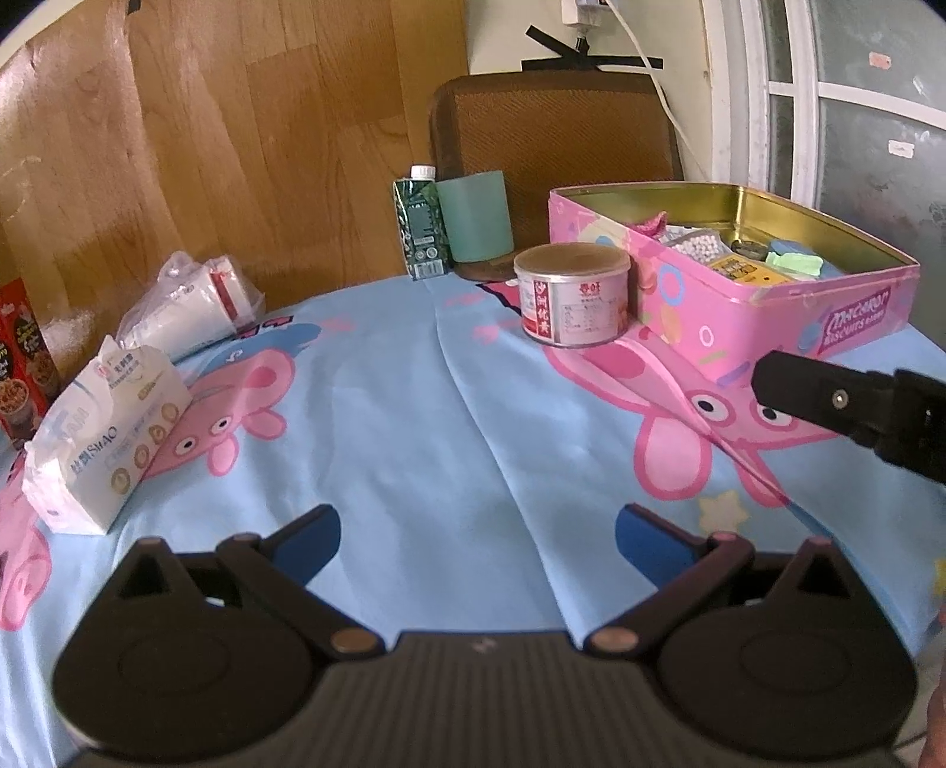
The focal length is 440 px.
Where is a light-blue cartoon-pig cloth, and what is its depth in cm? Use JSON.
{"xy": [450, 413], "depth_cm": 24.4}
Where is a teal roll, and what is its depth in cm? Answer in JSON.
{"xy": [478, 215], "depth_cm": 44.2}
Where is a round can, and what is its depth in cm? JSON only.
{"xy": [571, 295], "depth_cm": 26.4}
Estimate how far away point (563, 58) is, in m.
0.429
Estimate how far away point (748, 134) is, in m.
0.507
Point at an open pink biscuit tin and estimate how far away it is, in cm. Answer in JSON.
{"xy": [769, 318], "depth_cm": 20.3}
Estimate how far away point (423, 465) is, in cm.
21.2
